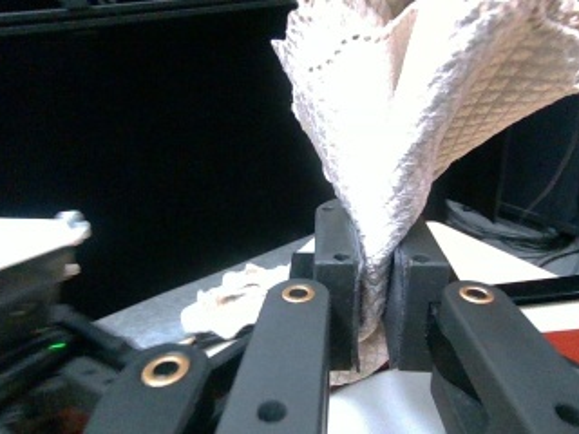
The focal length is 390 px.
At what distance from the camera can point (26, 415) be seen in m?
0.156

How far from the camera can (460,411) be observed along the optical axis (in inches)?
2.57

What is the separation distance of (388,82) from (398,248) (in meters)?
0.035

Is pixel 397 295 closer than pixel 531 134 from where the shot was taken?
Yes

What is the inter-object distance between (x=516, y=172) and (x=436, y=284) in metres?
1.630

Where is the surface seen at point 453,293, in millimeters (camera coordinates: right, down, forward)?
(30, 14, 69)

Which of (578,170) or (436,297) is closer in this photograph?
(436,297)

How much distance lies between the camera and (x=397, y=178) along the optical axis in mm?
78

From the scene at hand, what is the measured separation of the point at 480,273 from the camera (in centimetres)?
55.4

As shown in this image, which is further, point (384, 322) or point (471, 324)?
point (384, 322)

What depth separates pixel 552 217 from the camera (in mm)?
1433

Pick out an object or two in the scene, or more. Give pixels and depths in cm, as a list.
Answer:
- crumpled white paper towel [431,118]: 7.2 cm

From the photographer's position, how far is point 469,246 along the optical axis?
61.5 cm

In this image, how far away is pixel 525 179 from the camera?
4.720 feet

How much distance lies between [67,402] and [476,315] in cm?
16.6

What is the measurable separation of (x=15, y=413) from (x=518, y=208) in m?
1.692

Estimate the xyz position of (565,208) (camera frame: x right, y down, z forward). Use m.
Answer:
(1.046, -0.031, 1.394)

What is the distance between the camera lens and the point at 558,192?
1386 millimetres
